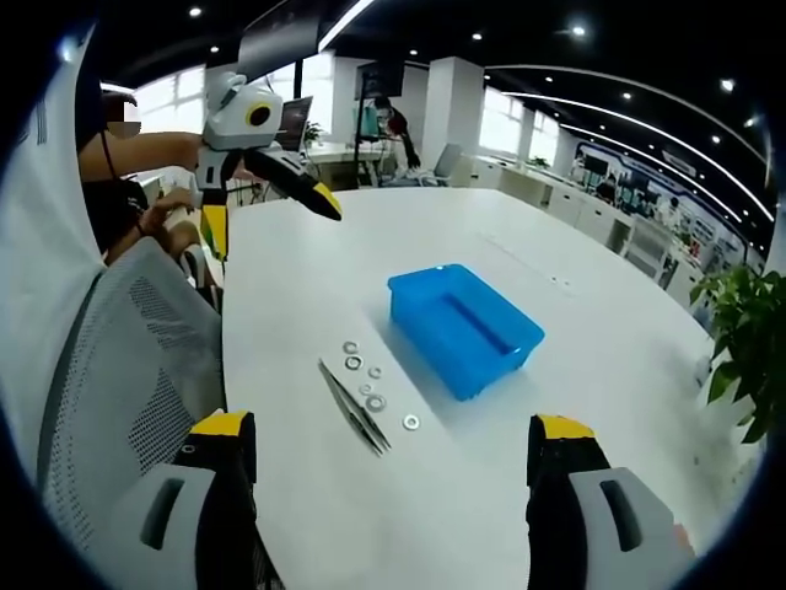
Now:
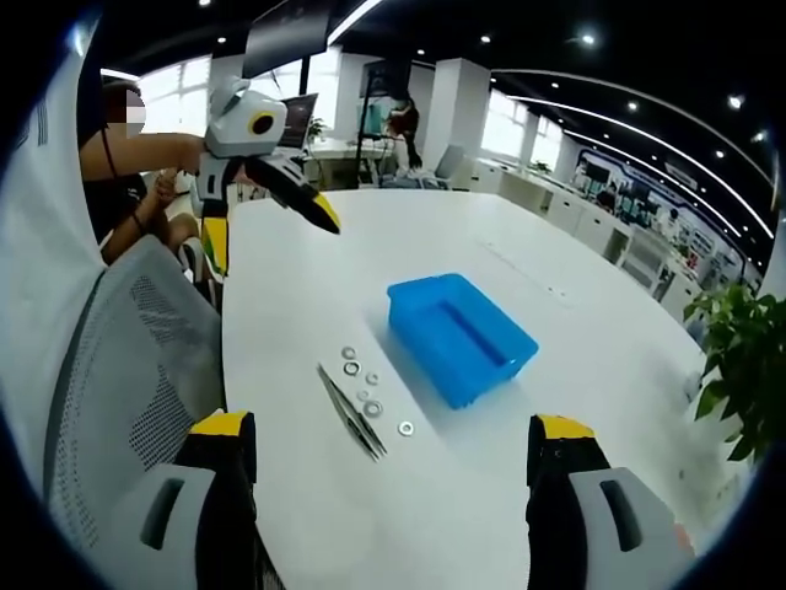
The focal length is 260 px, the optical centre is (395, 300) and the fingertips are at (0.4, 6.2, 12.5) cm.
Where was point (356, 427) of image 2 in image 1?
[359, 422]
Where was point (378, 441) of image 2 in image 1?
[382, 436]
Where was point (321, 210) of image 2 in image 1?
[322, 198]
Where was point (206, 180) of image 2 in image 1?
[205, 171]
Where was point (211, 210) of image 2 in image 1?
[211, 199]
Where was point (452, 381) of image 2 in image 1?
[457, 372]
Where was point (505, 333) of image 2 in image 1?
[510, 322]
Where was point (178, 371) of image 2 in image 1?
[180, 374]
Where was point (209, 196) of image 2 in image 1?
[208, 186]
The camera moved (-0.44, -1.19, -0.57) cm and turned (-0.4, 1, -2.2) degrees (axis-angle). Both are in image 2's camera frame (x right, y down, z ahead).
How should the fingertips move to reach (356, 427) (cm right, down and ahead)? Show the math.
Match in image 1: (359, 422)
Lens distortion: small
With the camera's turn undone = (359, 422) rotated by (0.4, -1, 2.2) degrees = (350, 419)
Disparity in y = 419 - 427 = -8 px, too small to triangulate
Estimated depth ≈ 22.7 cm
Right of the camera ≈ -3.7 cm
Down from the camera ≈ 12.2 cm
Offset = (right, down, depth) - fingertips = (-3.7, 12.2, 22.7) - (0.4, 6.2, 12.5) = (-4.1, 6.0, 10.2) cm
Would closing now pinch that exact spot? no
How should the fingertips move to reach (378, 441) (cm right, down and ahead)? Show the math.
Match in image 1: (382, 436)
Lens distortion: too large to triangulate
Estimated depth ≈ 21.8 cm
Right of the camera ≈ -1.5 cm
Down from the camera ≈ 13.3 cm
Offset = (right, down, depth) - fingertips = (-1.5, 13.3, 21.8) - (0.4, 6.2, 12.5) = (-1.9, 7.1, 9.3) cm
Would closing now pinch that exact spot? no
